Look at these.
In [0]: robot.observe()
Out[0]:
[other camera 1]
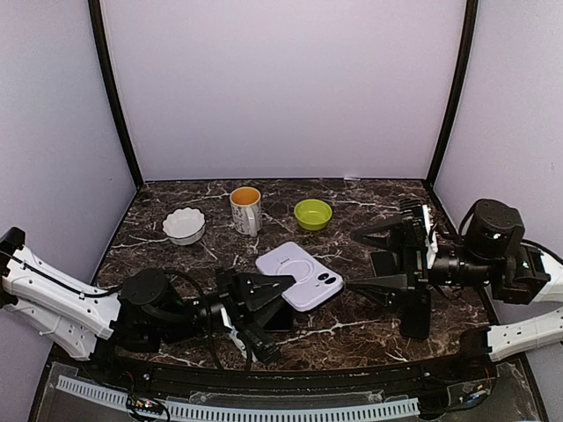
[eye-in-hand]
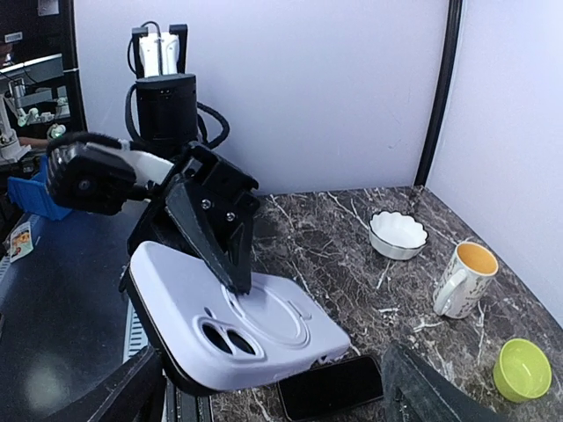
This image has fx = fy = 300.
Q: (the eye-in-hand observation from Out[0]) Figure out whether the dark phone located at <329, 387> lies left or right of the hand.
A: right
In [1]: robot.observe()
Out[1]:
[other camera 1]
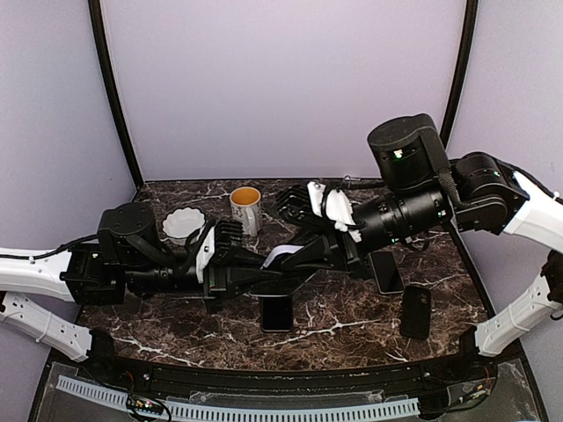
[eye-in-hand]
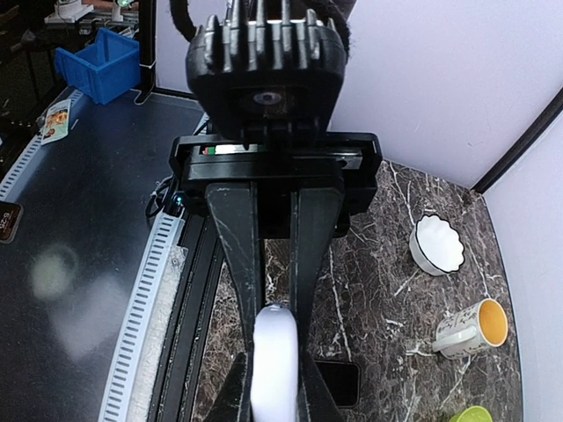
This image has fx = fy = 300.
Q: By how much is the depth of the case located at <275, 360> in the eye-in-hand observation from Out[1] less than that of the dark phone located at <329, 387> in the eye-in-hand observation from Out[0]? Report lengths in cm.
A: 28.8 cm
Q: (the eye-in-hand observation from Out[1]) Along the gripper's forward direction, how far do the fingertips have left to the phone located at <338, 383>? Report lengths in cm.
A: approx. 18.8 cm
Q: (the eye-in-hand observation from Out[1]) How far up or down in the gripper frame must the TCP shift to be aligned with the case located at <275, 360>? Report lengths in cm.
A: 2.2 cm up
